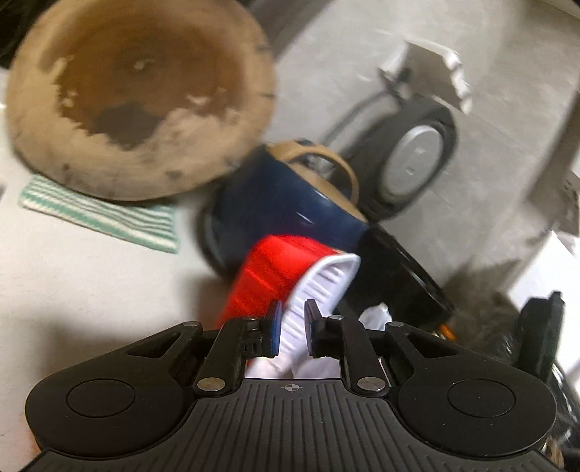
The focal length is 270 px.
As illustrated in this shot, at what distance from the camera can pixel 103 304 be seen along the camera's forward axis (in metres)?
0.210

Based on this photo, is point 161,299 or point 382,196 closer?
point 161,299

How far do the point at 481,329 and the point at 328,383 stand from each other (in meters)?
0.628

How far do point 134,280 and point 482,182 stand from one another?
0.833m

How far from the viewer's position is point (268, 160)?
12.65 inches

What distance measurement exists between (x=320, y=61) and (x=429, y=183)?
0.453 metres

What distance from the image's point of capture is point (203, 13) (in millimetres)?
255

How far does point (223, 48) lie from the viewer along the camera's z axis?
0.969 ft

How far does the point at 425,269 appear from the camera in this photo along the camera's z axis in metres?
0.696

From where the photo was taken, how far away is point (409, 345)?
76 millimetres

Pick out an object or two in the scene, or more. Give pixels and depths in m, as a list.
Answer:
- table [73, 283]: 0.196 m
- red tray [279, 275]: 0.190 m
- striped cloth [101, 214]: 0.270 m

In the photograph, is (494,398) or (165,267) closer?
(494,398)

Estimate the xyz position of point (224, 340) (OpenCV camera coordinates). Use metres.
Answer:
(-0.022, 0.033, 0.082)

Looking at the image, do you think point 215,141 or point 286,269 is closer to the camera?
point 286,269

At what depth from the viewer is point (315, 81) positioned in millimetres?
440

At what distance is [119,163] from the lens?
284mm

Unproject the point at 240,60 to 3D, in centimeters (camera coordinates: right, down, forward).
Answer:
(-7.4, -24.7, 31.4)

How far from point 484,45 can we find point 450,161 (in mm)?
439
